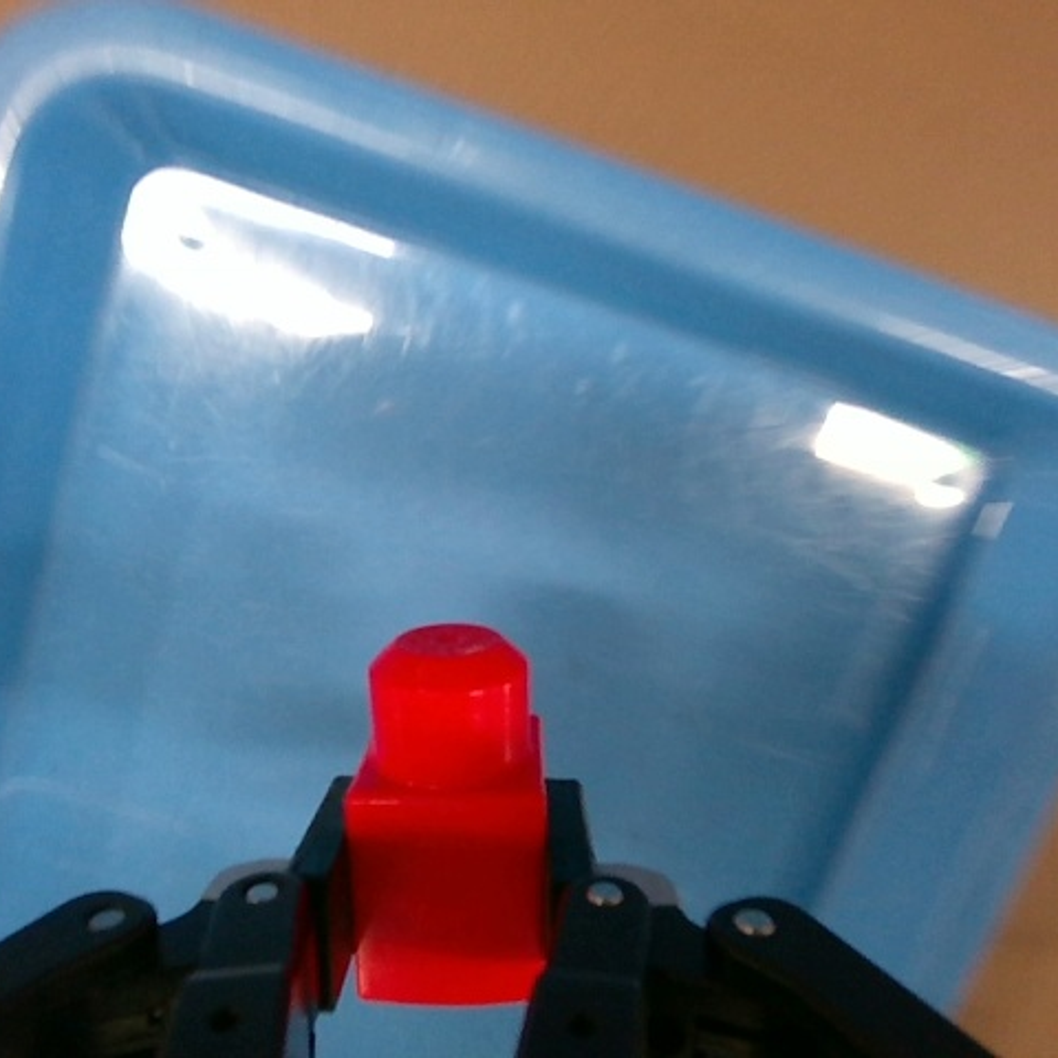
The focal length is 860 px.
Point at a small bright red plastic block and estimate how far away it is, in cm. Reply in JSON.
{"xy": [444, 810], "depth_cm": 13.0}
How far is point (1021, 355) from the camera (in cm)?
17.5
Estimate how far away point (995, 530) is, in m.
0.210
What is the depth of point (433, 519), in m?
0.206
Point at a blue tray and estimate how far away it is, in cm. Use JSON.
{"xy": [296, 362], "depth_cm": 19.6}
